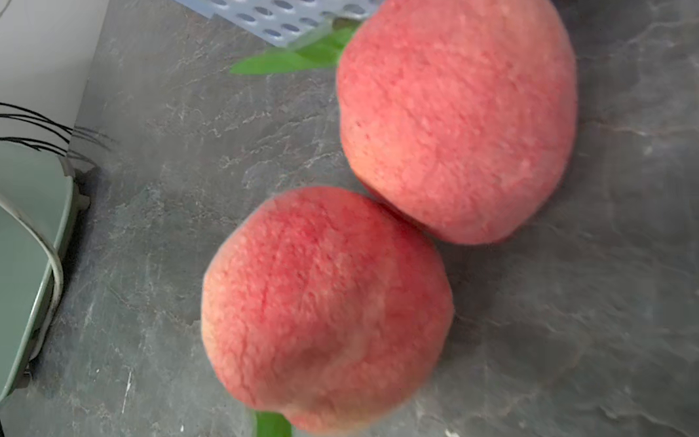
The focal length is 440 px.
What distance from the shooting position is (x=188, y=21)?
1.196ft

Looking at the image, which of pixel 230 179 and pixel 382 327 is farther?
pixel 230 179

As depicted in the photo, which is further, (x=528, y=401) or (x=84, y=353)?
(x=84, y=353)

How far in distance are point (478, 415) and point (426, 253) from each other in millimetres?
52

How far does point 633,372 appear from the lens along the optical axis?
110 millimetres

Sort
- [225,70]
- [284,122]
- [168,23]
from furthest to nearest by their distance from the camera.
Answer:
[168,23], [225,70], [284,122]

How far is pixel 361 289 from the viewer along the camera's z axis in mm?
111

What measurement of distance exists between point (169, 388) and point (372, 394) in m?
0.20

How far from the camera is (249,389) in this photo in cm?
11.9

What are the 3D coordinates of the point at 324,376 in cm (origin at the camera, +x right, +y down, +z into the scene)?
(-0.6, 3.7, 11.3)

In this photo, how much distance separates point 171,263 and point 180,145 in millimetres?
82

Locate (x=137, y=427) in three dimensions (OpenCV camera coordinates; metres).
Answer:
(-0.135, 0.125, 0.294)

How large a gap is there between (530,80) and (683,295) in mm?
64

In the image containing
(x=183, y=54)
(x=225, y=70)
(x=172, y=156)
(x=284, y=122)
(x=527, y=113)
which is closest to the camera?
(x=527, y=113)

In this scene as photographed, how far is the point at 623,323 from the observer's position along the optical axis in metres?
0.11

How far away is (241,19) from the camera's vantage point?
0.706ft

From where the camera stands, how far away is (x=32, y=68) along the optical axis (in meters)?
0.57

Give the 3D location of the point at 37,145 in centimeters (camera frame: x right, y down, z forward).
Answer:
(-39.7, -8.8, 59.0)

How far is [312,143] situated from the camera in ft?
0.73

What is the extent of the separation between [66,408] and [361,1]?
39.3 centimetres

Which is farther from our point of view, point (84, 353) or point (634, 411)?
point (84, 353)

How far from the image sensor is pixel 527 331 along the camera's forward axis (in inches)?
5.14

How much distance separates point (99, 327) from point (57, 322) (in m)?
0.11
